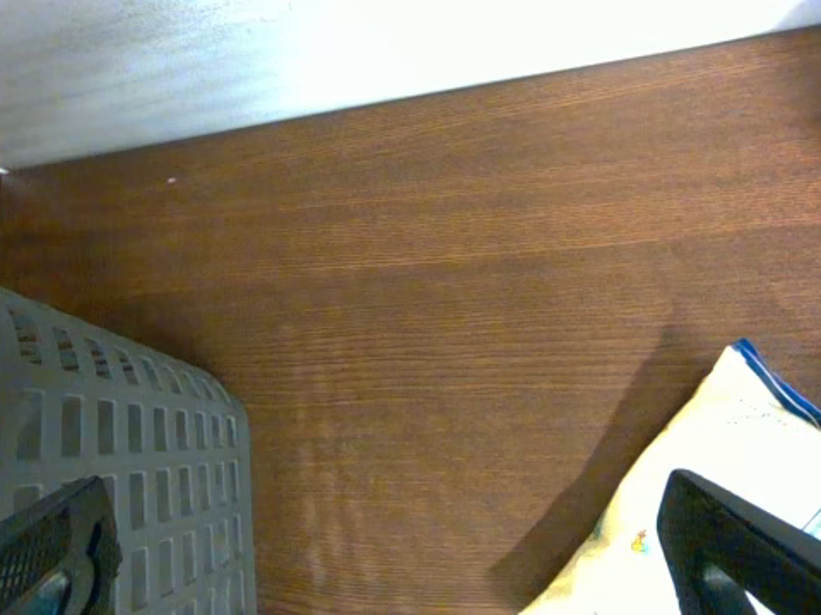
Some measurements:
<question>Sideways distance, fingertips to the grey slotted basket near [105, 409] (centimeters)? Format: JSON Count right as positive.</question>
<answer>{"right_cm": -15.0}</answer>
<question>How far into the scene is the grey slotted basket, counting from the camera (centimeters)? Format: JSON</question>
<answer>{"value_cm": 29.2}</answer>
